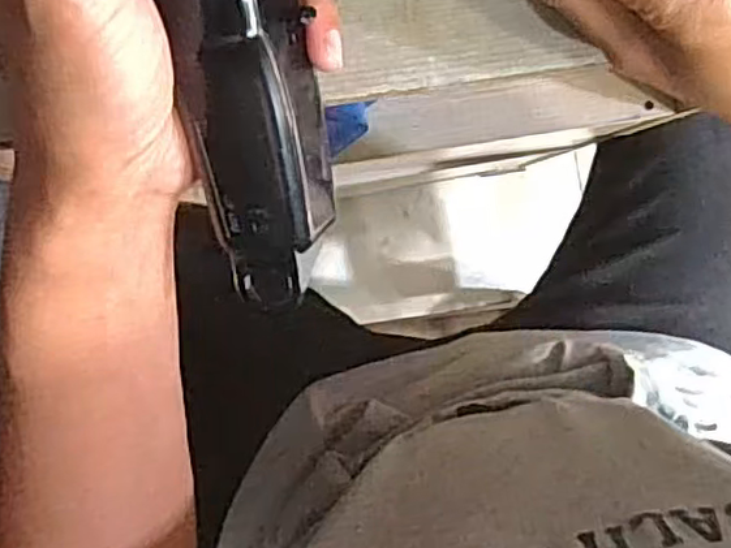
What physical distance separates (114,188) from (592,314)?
0.472 meters

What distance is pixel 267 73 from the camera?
229 millimetres

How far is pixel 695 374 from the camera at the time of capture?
0.566m

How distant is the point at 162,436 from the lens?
1.062 feet

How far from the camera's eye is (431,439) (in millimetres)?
466

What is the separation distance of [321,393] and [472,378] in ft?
0.349

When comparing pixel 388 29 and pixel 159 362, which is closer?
pixel 388 29

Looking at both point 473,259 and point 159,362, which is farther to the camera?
point 473,259

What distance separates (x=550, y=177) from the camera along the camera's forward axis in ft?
3.655

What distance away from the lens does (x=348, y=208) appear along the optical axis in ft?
3.830

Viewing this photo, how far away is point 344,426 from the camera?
0.565 m

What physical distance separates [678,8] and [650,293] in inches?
17.94

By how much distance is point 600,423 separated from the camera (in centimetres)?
42.3

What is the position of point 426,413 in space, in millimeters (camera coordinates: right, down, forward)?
(45, 91, 556)

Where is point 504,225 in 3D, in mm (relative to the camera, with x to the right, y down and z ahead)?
(206, -72, 1148)

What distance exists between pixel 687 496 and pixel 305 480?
0.282m

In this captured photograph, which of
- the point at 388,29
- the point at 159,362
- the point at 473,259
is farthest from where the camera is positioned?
the point at 473,259

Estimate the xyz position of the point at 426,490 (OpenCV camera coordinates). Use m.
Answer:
(0.032, 0.102, 0.405)

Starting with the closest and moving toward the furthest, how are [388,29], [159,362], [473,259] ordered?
[388,29]
[159,362]
[473,259]

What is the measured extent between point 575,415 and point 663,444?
0.062 m

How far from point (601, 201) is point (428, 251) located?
1.709ft

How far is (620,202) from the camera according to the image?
2.106 ft
